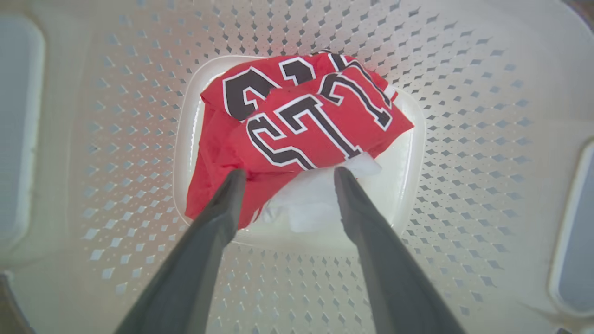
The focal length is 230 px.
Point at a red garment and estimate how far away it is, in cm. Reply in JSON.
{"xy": [302, 112], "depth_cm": 16.6}
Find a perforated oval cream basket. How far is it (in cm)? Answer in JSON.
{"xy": [485, 59], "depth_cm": 15.6}
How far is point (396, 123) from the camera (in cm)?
18.9
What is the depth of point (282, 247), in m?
0.249
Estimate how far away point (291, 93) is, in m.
0.168
